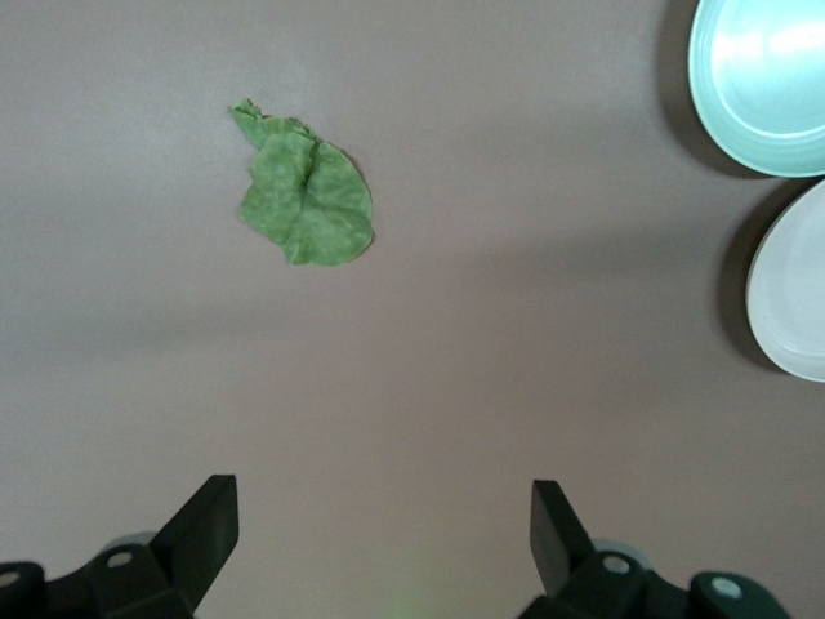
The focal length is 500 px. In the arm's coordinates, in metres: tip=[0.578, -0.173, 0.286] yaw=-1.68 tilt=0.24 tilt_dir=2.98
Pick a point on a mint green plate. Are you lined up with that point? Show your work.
Mint green plate: at (757, 50)
Where the gripper would land: (407, 279)
Offset right in the image ≈ 0.266 m
Offset up in the image ≈ 0.174 m
Image right, in the arm's axes = (cos(yaw), sin(yaw)) = (cos(-1.68), sin(-1.68)) = (-0.109, -0.994)
Image up, in the arm's axes = (-sin(yaw), cos(yaw)) = (0.994, -0.109)
Move = offset right × image right + offset up × image up = 0.266 × (-0.109, -0.994) + 0.174 × (0.994, -0.109) = (0.144, -0.283) m
New position = tip + move = (0.578, -0.173) + (0.144, -0.283) = (0.722, -0.456) m
Distance to move = √(0.144² + (-0.283)²) = 0.318 m
Lined up (within 0.02 m)? 0.318 ≥ 0.02, so no
